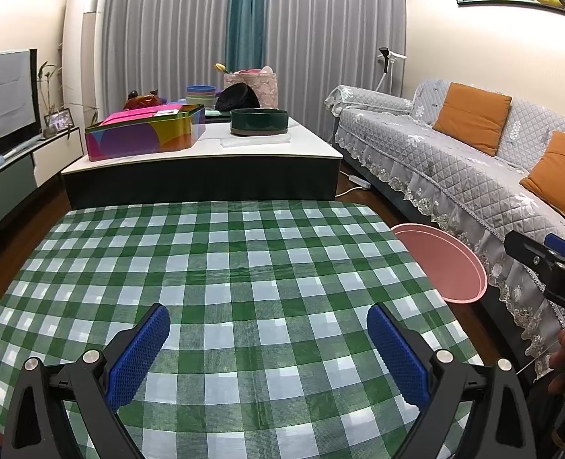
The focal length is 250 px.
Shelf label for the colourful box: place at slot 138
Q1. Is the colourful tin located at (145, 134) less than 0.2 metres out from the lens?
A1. No.

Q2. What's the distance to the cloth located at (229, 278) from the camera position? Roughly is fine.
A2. Depth: 0.30 metres.

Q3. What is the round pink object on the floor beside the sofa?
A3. A plastic basin

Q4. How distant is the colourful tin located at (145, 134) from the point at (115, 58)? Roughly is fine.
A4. It's about 2.14 metres.

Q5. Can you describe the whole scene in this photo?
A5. A table covered with a green and white checked cloth fills the foreground of a living room, with robot gripper fingers at the lower edge. Behind it is a low white-topped table holding a colourful box and other items, in front of grey curtains. A quilted sofa with orange cushions stands on the right, and a screen sits on a cabinet on the left.

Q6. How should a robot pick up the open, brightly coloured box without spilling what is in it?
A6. Keep it level and support both sides

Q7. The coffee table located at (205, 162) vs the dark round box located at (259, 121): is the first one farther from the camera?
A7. No.

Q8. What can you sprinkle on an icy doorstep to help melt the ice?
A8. Salt

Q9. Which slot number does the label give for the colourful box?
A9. The label says the colourful box goes in slot 138.

